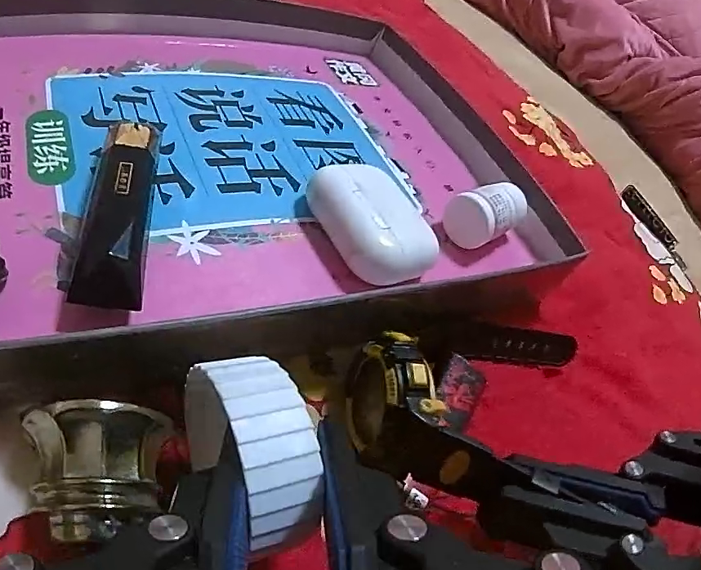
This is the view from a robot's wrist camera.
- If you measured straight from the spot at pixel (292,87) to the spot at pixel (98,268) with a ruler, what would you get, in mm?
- 186 mm.
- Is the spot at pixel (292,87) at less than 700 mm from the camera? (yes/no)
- Yes.
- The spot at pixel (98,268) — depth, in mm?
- 132 mm.
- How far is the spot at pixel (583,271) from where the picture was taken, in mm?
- 298 mm.
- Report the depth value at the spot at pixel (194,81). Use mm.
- 241 mm.
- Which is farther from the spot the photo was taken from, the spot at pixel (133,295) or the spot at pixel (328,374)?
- The spot at pixel (328,374).
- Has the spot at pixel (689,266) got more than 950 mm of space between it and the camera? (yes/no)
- No.
